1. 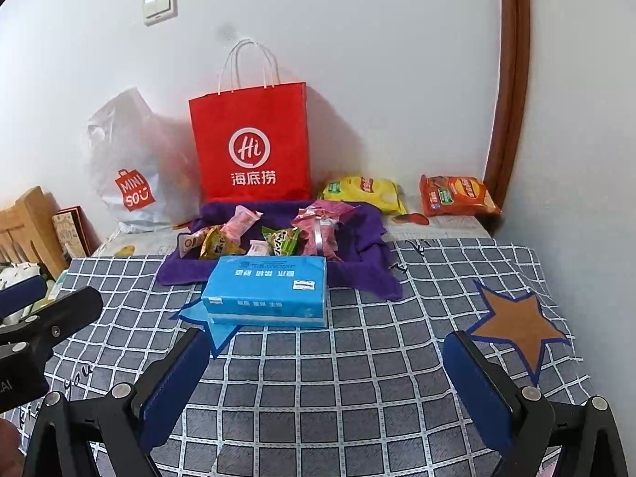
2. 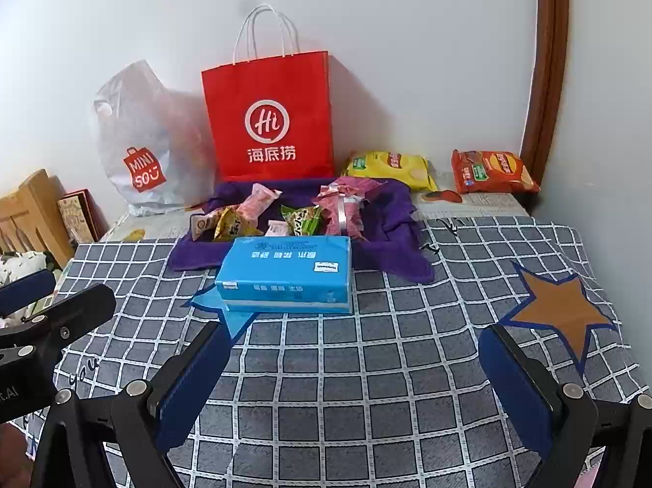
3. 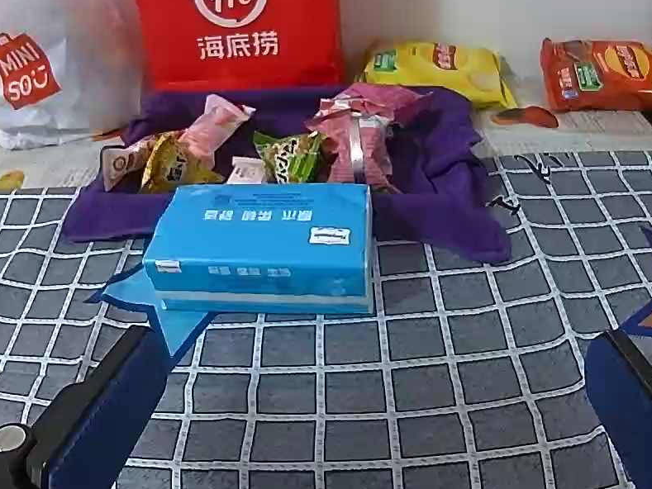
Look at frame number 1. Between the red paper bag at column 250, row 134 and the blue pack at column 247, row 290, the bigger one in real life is the red paper bag.
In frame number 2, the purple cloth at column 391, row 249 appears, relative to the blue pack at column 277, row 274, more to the right.
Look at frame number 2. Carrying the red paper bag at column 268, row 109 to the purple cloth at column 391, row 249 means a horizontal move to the right in the frame.
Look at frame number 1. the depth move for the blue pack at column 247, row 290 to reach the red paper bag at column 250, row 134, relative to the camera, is farther
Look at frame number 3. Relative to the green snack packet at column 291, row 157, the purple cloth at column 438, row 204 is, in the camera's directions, 121 mm to the right, 40 mm down and 38 mm back.
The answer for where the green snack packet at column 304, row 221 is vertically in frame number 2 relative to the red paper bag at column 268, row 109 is down.
